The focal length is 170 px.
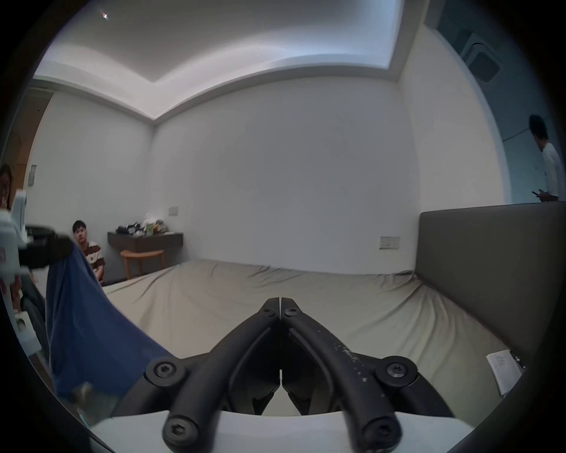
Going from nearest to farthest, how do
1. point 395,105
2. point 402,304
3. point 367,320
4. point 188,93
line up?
point 367,320 → point 402,304 → point 395,105 → point 188,93

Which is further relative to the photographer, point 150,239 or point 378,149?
point 150,239

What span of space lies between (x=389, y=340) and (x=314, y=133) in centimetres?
147.1

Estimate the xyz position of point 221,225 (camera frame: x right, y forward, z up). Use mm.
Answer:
(-588, 1521, 12)

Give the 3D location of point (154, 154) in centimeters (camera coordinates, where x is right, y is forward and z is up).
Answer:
(-189.0, 182.0, 106.2)

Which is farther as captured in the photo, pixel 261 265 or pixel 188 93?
pixel 188 93

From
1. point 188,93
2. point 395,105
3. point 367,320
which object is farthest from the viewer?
point 188,93

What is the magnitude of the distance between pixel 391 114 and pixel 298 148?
3.134 feet

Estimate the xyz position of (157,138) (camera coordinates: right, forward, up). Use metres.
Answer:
(-1.892, 1.813, 1.330)

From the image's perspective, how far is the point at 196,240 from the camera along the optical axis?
1610mm

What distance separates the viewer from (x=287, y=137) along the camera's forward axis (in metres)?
1.332

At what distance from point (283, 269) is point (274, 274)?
12.3 cm

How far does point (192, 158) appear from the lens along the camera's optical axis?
1.606m

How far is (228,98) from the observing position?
147.8cm

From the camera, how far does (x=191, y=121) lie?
1.617 metres

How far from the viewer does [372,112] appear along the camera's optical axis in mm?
1125

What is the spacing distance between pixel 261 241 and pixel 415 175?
1.449 m

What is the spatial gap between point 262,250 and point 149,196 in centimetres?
184.1

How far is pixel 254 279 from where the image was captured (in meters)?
1.113

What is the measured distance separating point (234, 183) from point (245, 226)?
0.408 metres

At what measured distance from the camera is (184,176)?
5.367ft

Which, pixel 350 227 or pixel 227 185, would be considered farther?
pixel 227 185

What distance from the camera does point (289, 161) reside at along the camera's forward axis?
1.338 meters
